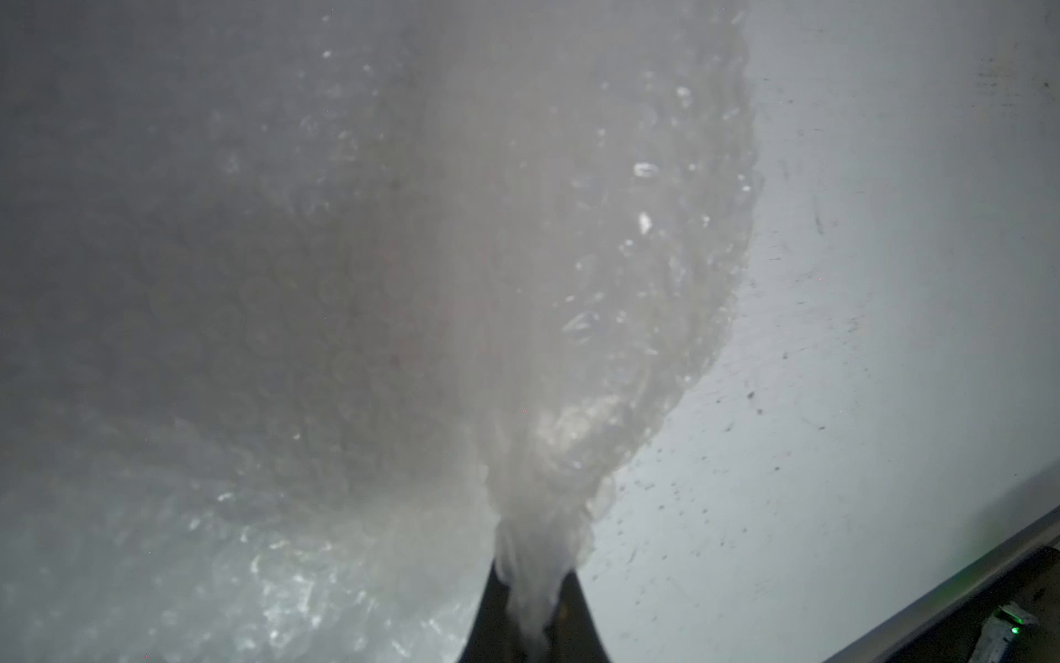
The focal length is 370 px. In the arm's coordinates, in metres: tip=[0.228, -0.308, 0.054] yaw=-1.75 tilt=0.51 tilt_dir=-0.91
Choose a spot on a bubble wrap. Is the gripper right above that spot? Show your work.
Bubble wrap: pixel (373, 233)
Where the gripper would land: (490, 468)
Error right in the image ≈ -0.035 m
Error up in the image ≈ 0.075 m
Image right, in the arm's axes = (cos(yaw), sin(yaw)) = (cos(-1.75), sin(-1.75)) = (-0.178, -0.984)
Image up, in the arm's axes = (-sin(yaw), cos(yaw)) = (0.984, -0.178)
Move = error right × image right + error up × image up = -0.035 × (-0.178, -0.984) + 0.075 × (0.984, -0.178) = (0.080, 0.021) m
New position = tip + move = (0.228, -0.308) + (0.080, 0.021) = (0.308, -0.287) m
Length of the move = √(0.080² + 0.021²) = 0.083 m
Lined up (within 0.02 m)? 0.083 ≥ 0.02, so no
